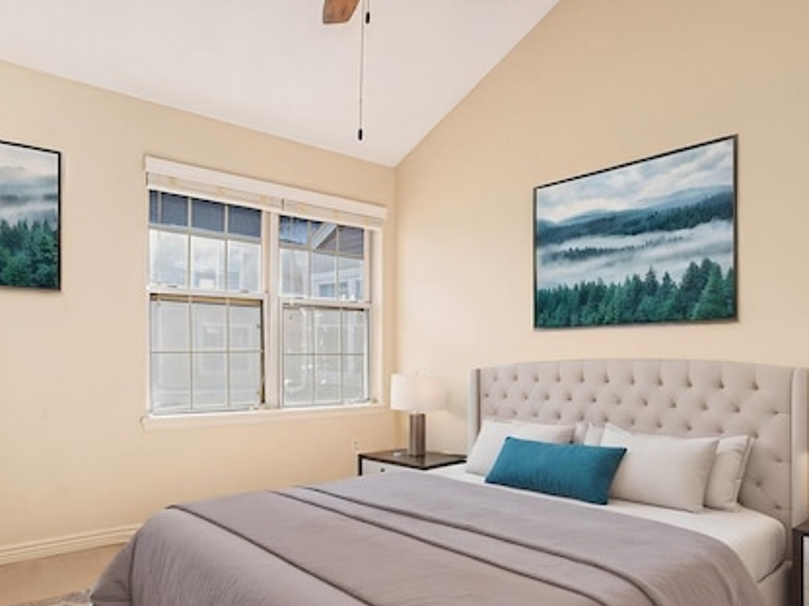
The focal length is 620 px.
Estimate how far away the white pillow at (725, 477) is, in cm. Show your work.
Endpoints: (736, 435), (719, 510)
True size ≈ 35.9 cm
Apparent size = √((736 − 719)² + (510 − 435)²) = 77 px
Distance from the camera = focal length × true size ÷ apparent size = 620 × 35.9 ÷ 77 = 289.1 cm
